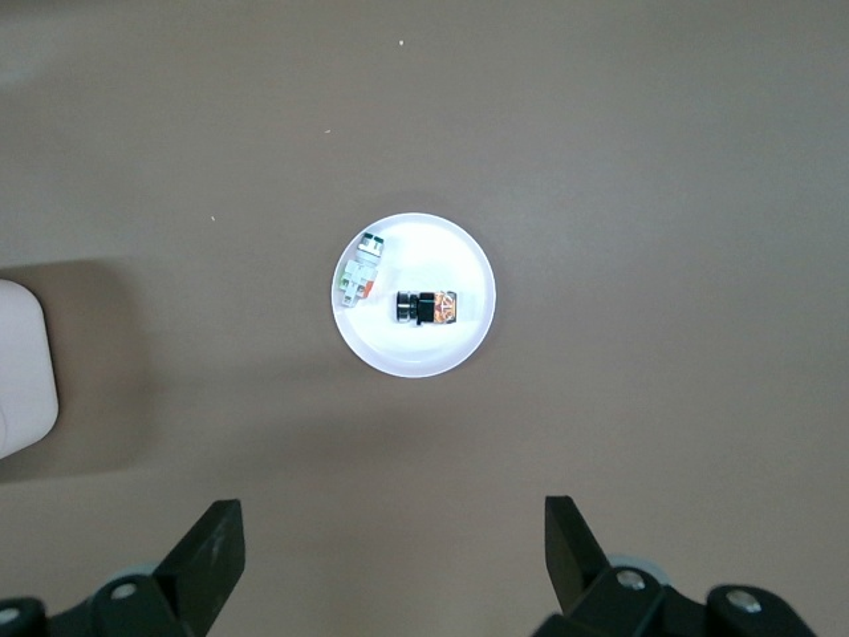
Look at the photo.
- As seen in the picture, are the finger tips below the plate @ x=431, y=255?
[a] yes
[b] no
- a
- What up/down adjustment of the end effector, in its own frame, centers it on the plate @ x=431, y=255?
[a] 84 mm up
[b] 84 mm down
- a
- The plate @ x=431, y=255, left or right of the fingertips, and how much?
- 20 mm to the right
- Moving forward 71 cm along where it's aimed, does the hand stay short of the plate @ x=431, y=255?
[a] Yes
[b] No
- b
